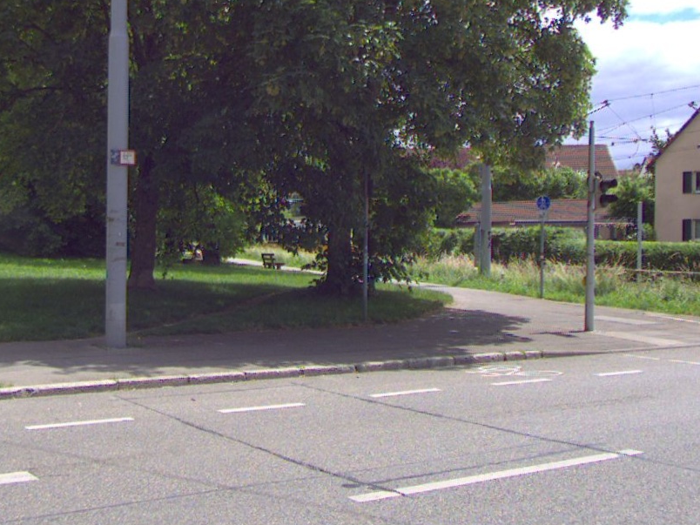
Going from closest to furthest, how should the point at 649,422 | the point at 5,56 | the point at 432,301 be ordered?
the point at 649,422, the point at 5,56, the point at 432,301

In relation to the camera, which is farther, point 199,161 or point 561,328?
point 561,328

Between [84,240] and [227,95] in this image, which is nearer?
[227,95]

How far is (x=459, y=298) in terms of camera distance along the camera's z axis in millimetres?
22864

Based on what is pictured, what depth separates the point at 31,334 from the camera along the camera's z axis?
12011 mm

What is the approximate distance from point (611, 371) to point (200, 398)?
5.88 m

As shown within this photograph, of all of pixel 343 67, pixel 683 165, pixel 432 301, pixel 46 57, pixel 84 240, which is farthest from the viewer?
pixel 683 165

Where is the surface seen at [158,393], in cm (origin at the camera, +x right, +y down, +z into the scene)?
(-195, 131, 862)

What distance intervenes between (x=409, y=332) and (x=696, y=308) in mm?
11543

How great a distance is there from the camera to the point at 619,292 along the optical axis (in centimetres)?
2533

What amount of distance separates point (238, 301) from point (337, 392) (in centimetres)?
832

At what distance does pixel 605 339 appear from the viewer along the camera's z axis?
15.7 metres

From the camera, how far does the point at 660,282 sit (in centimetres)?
2587

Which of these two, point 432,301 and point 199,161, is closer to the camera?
point 199,161

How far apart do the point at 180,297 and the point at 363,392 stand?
8.55 m

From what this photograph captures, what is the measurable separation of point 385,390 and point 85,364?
3.45m

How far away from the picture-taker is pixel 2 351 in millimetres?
10312

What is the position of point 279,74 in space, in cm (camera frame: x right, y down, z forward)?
(-102, -257, 1221)

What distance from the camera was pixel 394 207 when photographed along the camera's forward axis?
21.1 m

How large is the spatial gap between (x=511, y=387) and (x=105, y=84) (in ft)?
21.3

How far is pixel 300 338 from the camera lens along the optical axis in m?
13.3

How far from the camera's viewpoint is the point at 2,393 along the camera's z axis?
8331mm

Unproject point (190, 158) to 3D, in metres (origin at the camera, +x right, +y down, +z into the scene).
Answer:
(-2.53, -1.60, 13.44)
